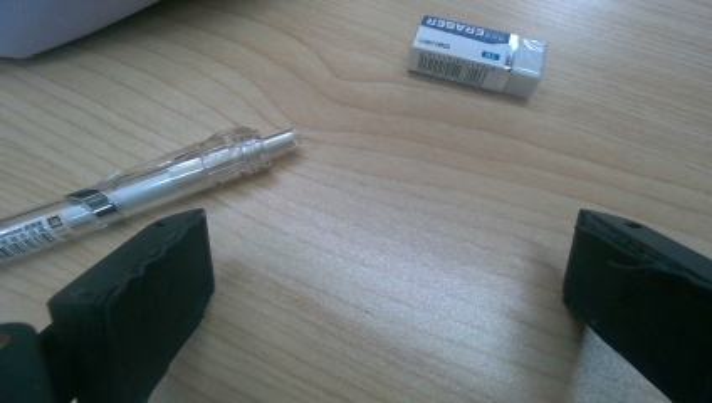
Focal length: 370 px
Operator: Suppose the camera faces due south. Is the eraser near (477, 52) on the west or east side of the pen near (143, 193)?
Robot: West
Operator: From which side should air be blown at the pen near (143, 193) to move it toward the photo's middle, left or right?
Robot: Left
